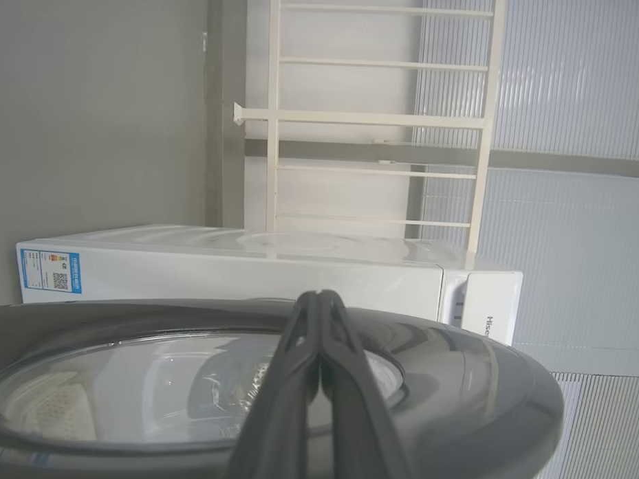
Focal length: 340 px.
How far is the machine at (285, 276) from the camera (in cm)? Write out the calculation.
Actual size ≈ 75.6 cm
Opposite edges: (16, 253), (519, 296)
Size in pixels = √((519 − 16)² + (296 − 253)²) = 505 px
Depth = focal length × actual size / size in pixels = 340 × 75.6 / 505 = 50.9 cm
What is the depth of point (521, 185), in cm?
119.8
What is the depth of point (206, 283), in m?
0.505
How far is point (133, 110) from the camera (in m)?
0.773
